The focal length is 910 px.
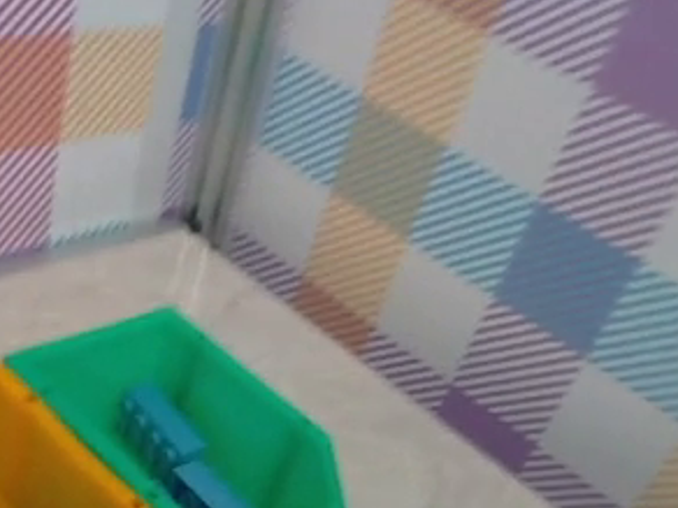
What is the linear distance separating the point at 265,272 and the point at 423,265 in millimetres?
179

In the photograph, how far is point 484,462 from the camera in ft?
2.158

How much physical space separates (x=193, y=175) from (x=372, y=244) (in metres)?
0.190

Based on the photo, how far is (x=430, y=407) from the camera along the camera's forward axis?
0.782 metres

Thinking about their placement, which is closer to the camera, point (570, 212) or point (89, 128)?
point (570, 212)

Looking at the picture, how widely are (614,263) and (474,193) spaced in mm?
121

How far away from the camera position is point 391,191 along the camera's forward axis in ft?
2.511

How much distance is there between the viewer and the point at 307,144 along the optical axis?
809 mm

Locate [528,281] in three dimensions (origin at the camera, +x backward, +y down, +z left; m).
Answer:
(-0.701, 0.022, -0.144)

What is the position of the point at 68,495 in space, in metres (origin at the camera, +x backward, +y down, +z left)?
(-0.450, 0.123, 0.138)

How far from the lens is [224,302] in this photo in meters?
0.740

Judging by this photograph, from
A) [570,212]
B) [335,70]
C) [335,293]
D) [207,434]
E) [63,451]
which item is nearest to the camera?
[63,451]

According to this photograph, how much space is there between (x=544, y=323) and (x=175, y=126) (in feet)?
1.179

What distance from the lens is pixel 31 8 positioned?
64.1 cm

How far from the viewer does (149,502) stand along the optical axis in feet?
1.394

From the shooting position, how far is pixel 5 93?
659 mm

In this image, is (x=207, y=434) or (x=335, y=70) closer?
(x=207, y=434)

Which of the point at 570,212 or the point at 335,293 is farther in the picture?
the point at 335,293

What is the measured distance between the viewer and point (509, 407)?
2.402ft

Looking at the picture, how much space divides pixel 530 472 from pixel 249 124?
390 mm

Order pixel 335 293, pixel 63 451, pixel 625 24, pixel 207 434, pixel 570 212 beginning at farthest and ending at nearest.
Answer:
pixel 335 293
pixel 570 212
pixel 625 24
pixel 207 434
pixel 63 451

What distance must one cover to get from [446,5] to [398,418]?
307 mm

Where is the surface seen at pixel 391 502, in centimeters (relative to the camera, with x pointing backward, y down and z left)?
(-59.3, 16.6, -3.5)
